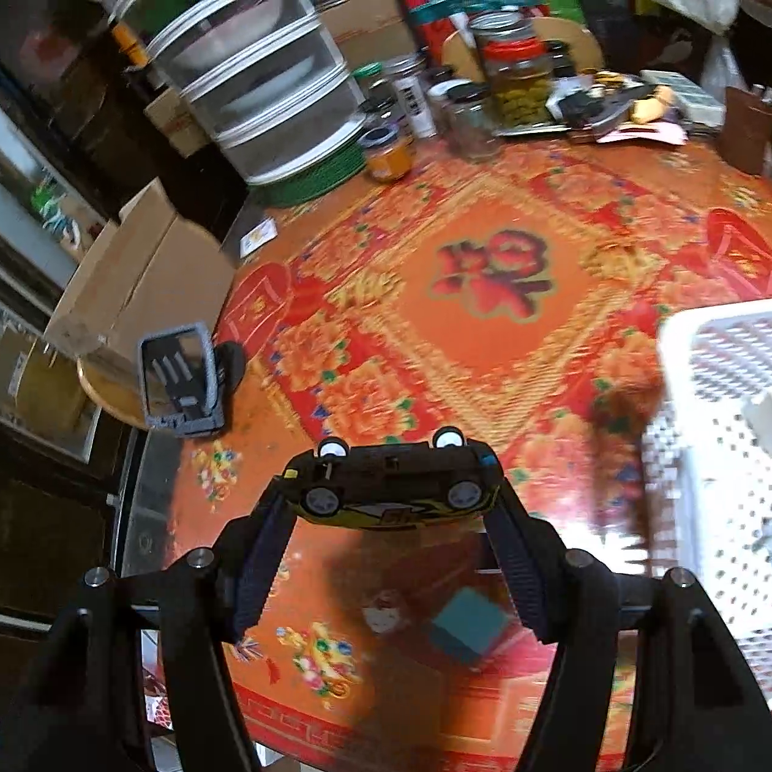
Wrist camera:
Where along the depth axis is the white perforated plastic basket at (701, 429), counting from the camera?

Estimated at 12.6 centimetres.

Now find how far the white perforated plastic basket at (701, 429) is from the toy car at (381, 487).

Around 14.4 centimetres, point to point.

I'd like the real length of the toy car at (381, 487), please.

Best guess, 6.2 centimetres.

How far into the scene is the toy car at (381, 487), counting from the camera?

Maybe 10.1 centimetres.

